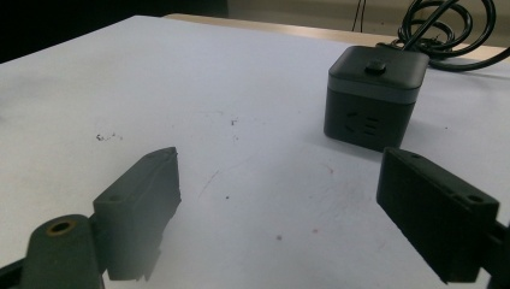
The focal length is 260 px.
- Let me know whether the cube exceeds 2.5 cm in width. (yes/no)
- yes
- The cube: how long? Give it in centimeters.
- 8.3 cm
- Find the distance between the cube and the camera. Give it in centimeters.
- 17.4 cm
